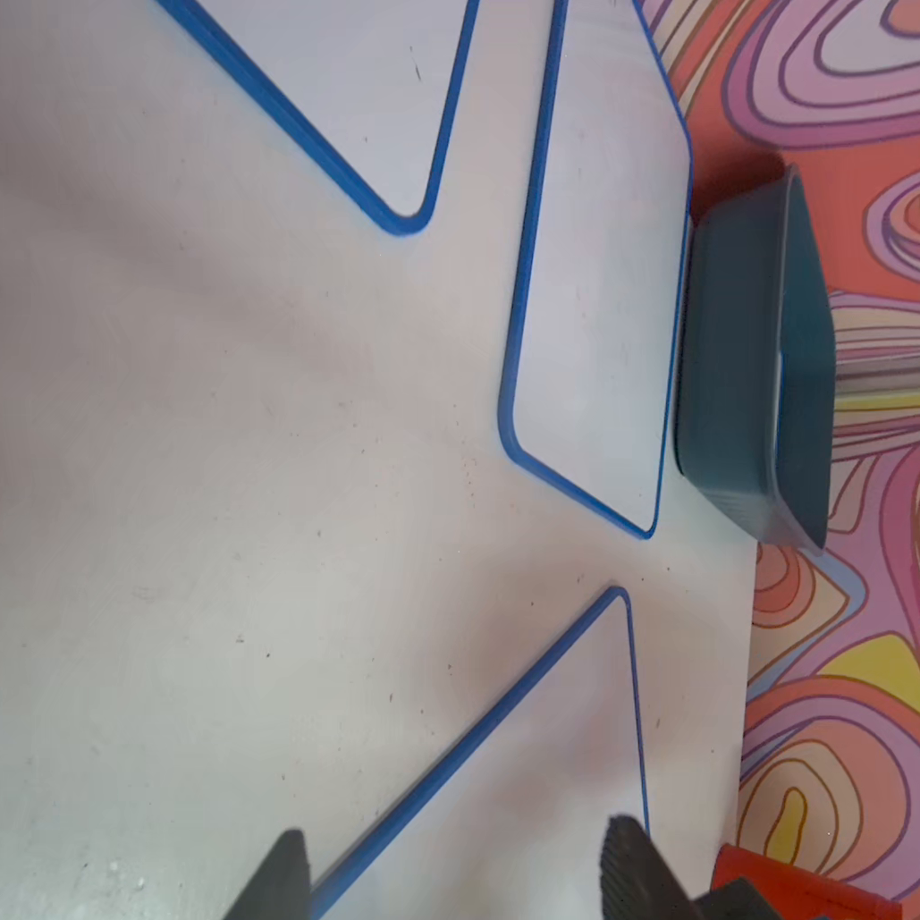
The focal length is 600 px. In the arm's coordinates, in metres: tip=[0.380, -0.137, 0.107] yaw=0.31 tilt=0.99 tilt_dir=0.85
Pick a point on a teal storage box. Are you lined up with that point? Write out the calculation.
Teal storage box: at (756, 392)
Spot straight below the gripper: (145, 736)
Offset right in the image ≈ 0.398 m
Offset up in the image ≈ 0.129 m
Image right, in the arm's axes = (cos(yaw), sin(yaw)) = (cos(0.31), sin(0.31)) = (0.952, 0.305)
Image up, in the arm's axes = (-sin(yaw), cos(yaw)) = (-0.305, 0.952)
Move = offset right × image right + offset up × image up = 0.398 × (0.952, 0.305) + 0.129 × (-0.305, 0.952) = (0.340, 0.244) m
New position = tip + move = (0.380, -0.137) + (0.340, 0.244) = (0.720, 0.107) m
Length of the move = √(0.340² + 0.244²) = 0.418 m
Lined up (within 0.02 m)? 0.418 ≥ 0.02, so no
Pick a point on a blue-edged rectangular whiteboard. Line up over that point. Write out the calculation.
Blue-edged rectangular whiteboard: at (351, 69)
Spot straight below the gripper: (145, 736)
Offset right in the image ≈ 0.068 m
Offset up in the image ≈ 0.189 m
Image right, in the arm's axes = (cos(yaw), sin(yaw)) = (cos(0.31), sin(0.31)) = (0.952, 0.305)
Image up, in the arm's axes = (-sin(yaw), cos(yaw)) = (-0.305, 0.952)
Move = offset right × image right + offset up × image up = 0.068 × (0.952, 0.305) + 0.189 × (-0.305, 0.952) = (0.007, 0.201) m
New position = tip + move = (0.380, -0.137) + (0.007, 0.201) = (0.387, 0.064) m
Length of the move = √(0.007² + 0.201²) = 0.201 m
Lined up already (within 0.02 m)? 0.201 ≥ 0.02, so no
